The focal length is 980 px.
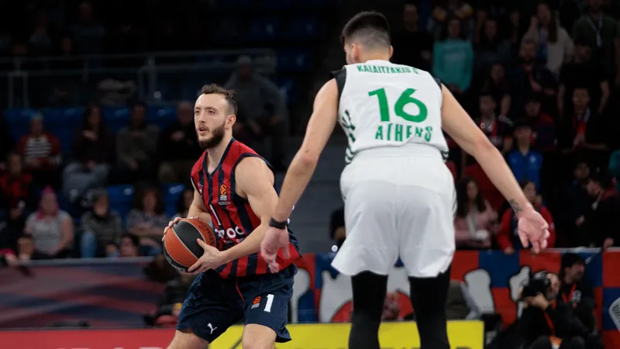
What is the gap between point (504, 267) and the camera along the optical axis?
9336 millimetres

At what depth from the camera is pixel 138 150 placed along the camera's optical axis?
12664 millimetres

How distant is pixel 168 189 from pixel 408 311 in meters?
3.93

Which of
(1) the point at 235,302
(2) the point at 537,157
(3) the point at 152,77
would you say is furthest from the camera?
(3) the point at 152,77

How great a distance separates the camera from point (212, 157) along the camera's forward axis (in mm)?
5828

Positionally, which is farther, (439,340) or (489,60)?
(489,60)

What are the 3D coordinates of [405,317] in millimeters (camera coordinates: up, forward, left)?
(-1325, 9094, -887)

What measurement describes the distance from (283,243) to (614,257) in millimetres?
5386

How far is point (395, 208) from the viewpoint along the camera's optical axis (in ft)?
14.4

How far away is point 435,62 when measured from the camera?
40.8ft

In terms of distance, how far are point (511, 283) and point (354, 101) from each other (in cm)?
521

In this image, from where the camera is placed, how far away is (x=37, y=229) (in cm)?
1127

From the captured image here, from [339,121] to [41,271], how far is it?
537 centimetres

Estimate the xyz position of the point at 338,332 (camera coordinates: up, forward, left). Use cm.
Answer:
(-117, 727, -21)

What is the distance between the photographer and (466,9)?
42.3ft

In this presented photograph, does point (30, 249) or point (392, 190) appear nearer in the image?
point (392, 190)

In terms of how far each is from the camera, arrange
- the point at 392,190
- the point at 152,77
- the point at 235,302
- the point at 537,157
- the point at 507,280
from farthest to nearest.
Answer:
1. the point at 152,77
2. the point at 537,157
3. the point at 507,280
4. the point at 235,302
5. the point at 392,190

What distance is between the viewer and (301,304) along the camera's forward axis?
945cm

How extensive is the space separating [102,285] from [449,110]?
5383 millimetres

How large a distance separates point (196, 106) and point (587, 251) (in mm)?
4839

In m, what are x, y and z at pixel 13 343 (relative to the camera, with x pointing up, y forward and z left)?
(-1.30, 7.57, 2.29)

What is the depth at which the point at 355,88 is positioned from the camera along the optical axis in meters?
4.58

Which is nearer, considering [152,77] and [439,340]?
[439,340]
